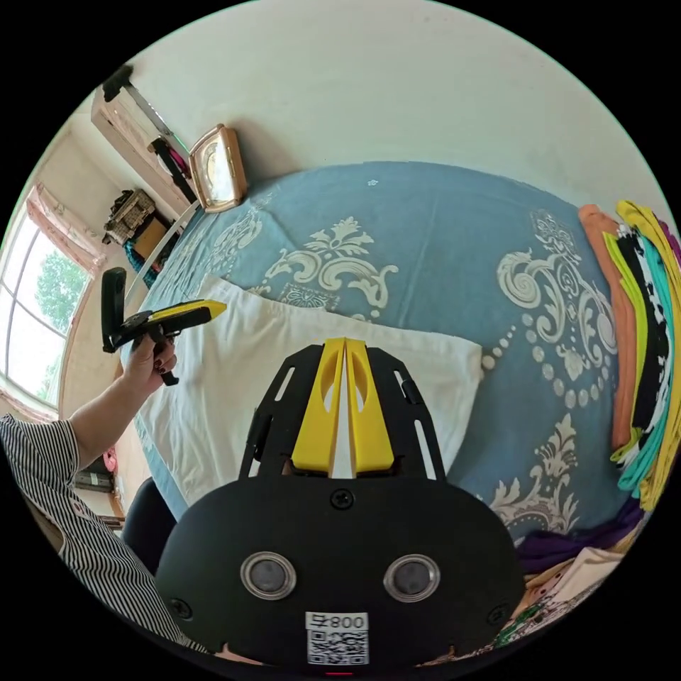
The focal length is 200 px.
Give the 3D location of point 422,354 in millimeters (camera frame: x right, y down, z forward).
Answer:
(91, 10, 215)

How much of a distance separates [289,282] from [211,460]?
1.106 feet

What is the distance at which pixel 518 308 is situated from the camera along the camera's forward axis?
192 millimetres

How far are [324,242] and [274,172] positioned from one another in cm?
60.0

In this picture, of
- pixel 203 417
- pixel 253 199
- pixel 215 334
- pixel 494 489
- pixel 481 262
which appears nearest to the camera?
pixel 494 489

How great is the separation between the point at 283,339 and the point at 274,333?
0.075ft

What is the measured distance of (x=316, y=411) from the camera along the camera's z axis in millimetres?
75

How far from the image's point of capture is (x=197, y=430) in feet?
0.935

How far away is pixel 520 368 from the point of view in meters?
0.171

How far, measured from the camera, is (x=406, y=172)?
0.350 meters

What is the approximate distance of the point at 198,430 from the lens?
0.285m

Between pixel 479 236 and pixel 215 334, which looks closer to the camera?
pixel 479 236

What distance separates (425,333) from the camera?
22.1cm

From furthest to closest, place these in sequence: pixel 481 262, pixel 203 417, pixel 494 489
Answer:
pixel 203 417
pixel 481 262
pixel 494 489

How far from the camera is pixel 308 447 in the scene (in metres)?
0.063

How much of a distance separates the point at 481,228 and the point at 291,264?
345mm

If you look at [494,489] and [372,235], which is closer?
[494,489]

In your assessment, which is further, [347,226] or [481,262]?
[347,226]

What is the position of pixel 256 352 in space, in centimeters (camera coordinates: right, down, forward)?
(-13.8, 1.2, 29.9)

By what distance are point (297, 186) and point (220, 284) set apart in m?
0.380

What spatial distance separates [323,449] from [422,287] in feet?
0.807

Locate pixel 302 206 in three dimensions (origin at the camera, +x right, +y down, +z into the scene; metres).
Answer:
(-0.102, -0.354, 0.427)

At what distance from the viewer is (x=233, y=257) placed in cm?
45.5
